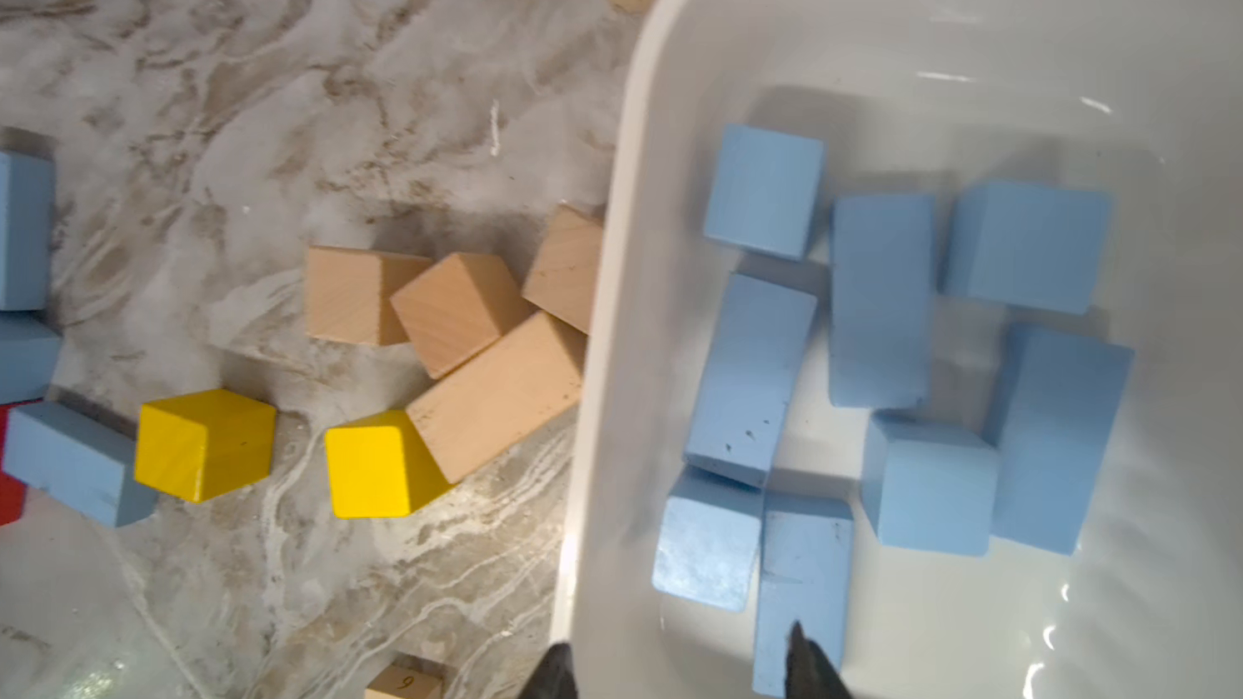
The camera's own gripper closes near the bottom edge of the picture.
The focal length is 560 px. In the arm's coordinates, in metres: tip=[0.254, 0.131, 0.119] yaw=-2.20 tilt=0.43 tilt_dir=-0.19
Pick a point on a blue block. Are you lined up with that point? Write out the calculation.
Blue block: pixel (1065, 375)
Where the gripper would land: (736, 519)
Offset right in the image: about 0.093 m
Offset up in the image: about 0.040 m
Image right, in the arm's axes = (cos(yaw), sin(yaw)) = (cos(-2.20), sin(-2.20)) = (-0.589, -0.808)
Image up, in the arm's axes = (-sin(yaw), cos(yaw)) = (0.808, -0.589)
Move = offset right * image right + offset up * image up = 0.093 * (-0.589, -0.808) + 0.040 * (0.808, -0.589) = (-0.022, -0.099) m
Goal = tip + move = (0.254, 0.131) + (-0.022, -0.099) = (0.232, 0.032) m
Length of the move = sqrt((-0.022)^2 + (-0.099)^2) = 0.101 m
Lined up (within 0.02 m)? 0.101 >= 0.02, so no
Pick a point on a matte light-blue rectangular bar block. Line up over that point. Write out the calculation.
Matte light-blue rectangular bar block: pixel (765, 317)
Where the gripper would land: (736, 519)
Offset right in the image: about 0.007 m
Offset up in the image: about 0.056 m
Image right, in the arm's axes = (cos(yaw), sin(yaw)) = (cos(-2.20), sin(-2.20)) = (-0.589, -0.808)
Image up, in the arm's axes = (-sin(yaw), cos(yaw)) = (0.808, -0.589)
Move = offset right * image right + offset up * image up = 0.007 * (-0.589, -0.808) + 0.056 * (0.808, -0.589) = (0.041, -0.039) m
Goal = tip + move = (0.254, 0.131) + (0.041, -0.039) = (0.295, 0.092) m
Length of the move = sqrt(0.041^2 + (-0.039)^2) = 0.057 m
Lined up before the move (within 0.02 m)? 0.057 >= 0.02, so no
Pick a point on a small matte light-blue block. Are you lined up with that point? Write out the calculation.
Small matte light-blue block: pixel (771, 163)
Where the gripper would land: (736, 519)
Offset right in the image: about 0.009 m
Offset up in the image: about 0.095 m
Image right, in the arm's axes = (cos(yaw), sin(yaw)) = (cos(-2.20), sin(-2.20)) = (-0.589, -0.808)
Image up, in the arm's axes = (-sin(yaw), cos(yaw)) = (0.808, -0.589)
Move = offset right * image right + offset up * image up = 0.009 * (-0.589, -0.808) + 0.095 * (0.808, -0.589) = (0.071, -0.063) m
Goal = tip + move = (0.254, 0.131) + (0.071, -0.063) = (0.325, 0.068) m
Length of the move = sqrt(0.071^2 + (-0.063)^2) = 0.095 m
Lined up (within 0.02 m)? 0.095 >= 0.02, so no
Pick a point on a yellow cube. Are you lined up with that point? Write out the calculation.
Yellow cube: pixel (204, 448)
Where the gripper would land: (736, 519)
Offset right in the image: about -0.193 m
Offset up in the image: about 0.010 m
Image right, in the arm's axes = (cos(yaw), sin(yaw)) = (cos(-2.20), sin(-2.20)) = (-0.589, -0.808)
Image up, in the arm's axes = (-sin(yaw), cos(yaw)) = (0.808, -0.589)
Move = offset right * image right + offset up * image up = -0.193 * (-0.589, -0.808) + 0.010 * (0.808, -0.589) = (0.122, 0.150) m
Goal = tip + move = (0.254, 0.131) + (0.122, 0.150) = (0.376, 0.281) m
Length of the move = sqrt(0.122^2 + 0.150^2) = 0.193 m
Lined up (within 0.02 m)? 0.193 >= 0.02, so no
